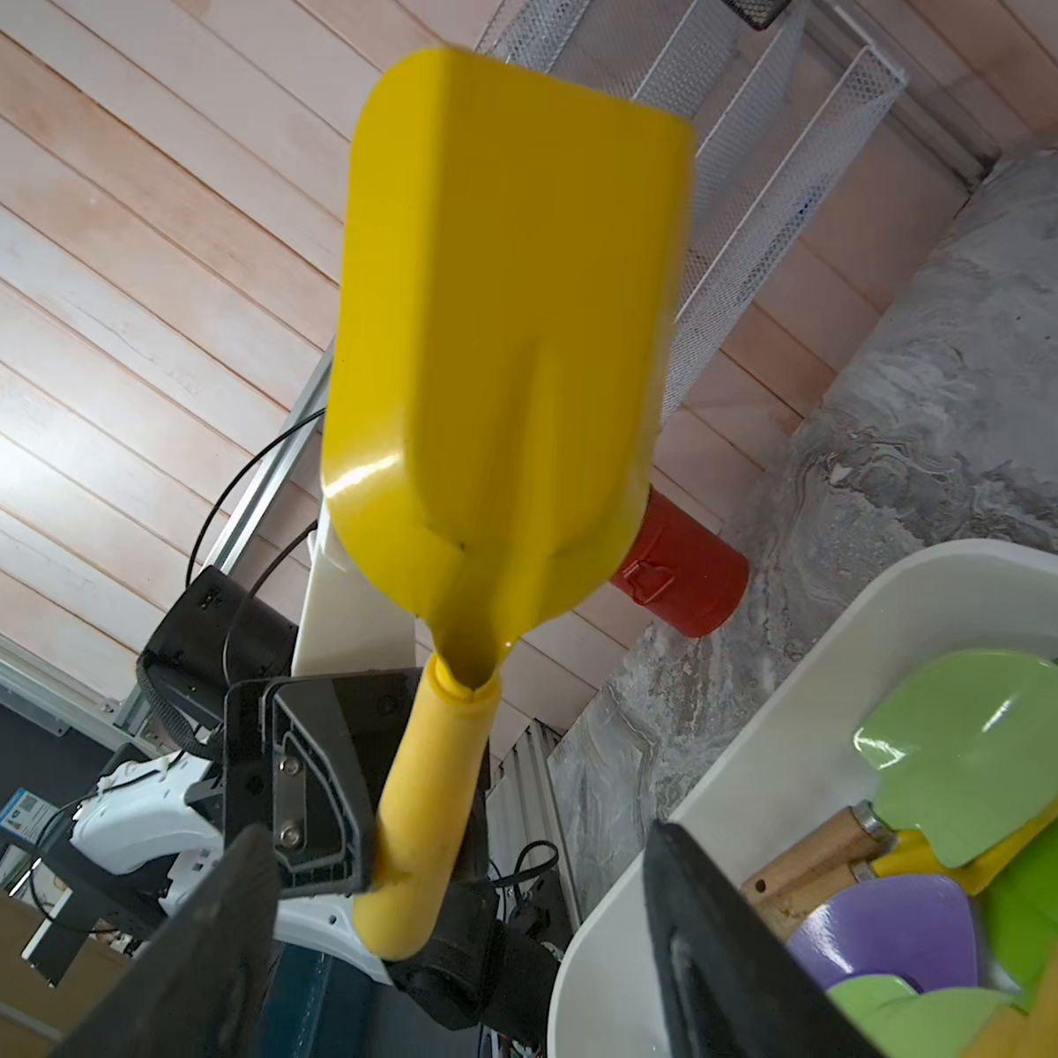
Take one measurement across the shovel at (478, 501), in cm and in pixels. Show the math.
Real size ≈ 18.7 cm
Edges: (422, 943), (533, 74)
Size in pixels = √((533 - 422)² + (943 - 74)²) = 876 px
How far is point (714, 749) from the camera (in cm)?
44.6
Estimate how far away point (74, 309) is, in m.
0.639
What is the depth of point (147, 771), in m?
0.416
